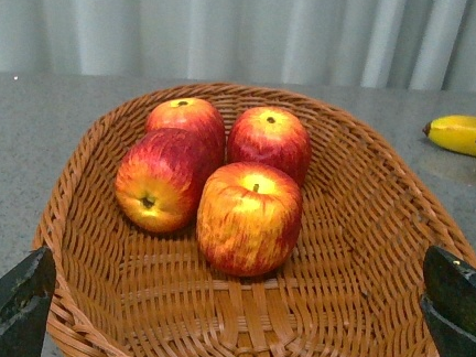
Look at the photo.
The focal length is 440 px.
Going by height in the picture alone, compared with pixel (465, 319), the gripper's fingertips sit higher.
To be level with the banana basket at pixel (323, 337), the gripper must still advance 0.087 m.
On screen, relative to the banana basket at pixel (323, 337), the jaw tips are higher.
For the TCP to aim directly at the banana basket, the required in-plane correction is 0.065 m right and 0.140 m down.
